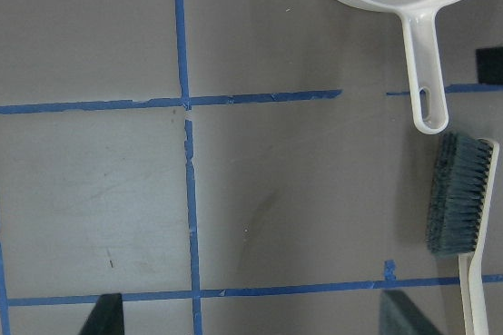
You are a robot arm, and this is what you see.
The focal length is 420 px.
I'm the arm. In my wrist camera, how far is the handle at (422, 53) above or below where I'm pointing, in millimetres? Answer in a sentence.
The TCP, moving up or down in the tool frame to center on the handle at (422, 53), needs to go 129 millimeters up.
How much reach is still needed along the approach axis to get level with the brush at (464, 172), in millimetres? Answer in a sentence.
Along the gripper's pointing direction, the brush at (464, 172) lies ahead of the fingertips by 339 millimeters.
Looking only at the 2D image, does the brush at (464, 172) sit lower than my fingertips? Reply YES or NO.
NO.
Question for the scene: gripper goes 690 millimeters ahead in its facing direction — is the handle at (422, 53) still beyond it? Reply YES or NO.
NO
